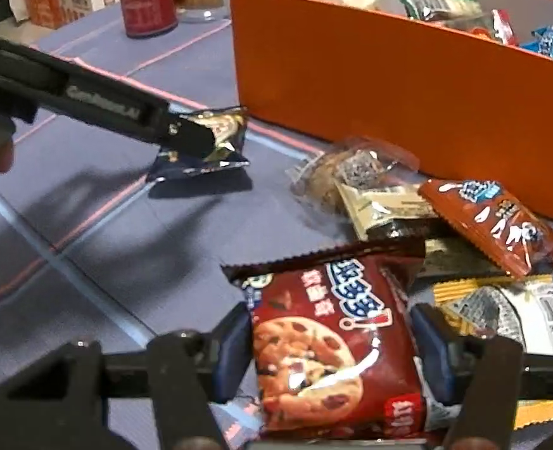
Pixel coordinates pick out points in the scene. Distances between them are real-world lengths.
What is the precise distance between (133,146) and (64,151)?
0.198 feet

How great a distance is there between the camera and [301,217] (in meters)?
0.28

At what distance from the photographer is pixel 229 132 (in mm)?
299

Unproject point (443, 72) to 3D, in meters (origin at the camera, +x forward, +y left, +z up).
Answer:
(0.241, -0.091, 0.085)

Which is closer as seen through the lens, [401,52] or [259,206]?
[401,52]

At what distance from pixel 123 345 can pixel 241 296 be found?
2.58 inches

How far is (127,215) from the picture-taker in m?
0.29

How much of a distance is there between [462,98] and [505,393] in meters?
0.21

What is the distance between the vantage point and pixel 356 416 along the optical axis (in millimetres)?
113

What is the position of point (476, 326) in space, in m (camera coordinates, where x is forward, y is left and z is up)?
(0.197, -0.089, -0.047)

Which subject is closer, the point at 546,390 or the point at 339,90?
the point at 546,390

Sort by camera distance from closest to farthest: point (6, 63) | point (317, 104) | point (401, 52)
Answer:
point (6, 63) < point (401, 52) < point (317, 104)

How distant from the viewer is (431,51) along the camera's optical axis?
0.24 m

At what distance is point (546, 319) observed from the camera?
17.7 centimetres

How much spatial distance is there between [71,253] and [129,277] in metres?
0.05

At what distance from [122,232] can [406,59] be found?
0.643 feet

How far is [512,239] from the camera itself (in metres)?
0.19

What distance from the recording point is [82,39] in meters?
0.52

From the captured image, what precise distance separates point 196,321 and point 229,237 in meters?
0.06

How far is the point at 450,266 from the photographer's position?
8.85 inches

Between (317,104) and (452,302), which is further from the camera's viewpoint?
(317,104)

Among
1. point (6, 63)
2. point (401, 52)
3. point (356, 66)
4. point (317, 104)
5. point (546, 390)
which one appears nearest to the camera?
point (546, 390)

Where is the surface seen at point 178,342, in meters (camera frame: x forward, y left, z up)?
(0.097, 0.021, -0.025)
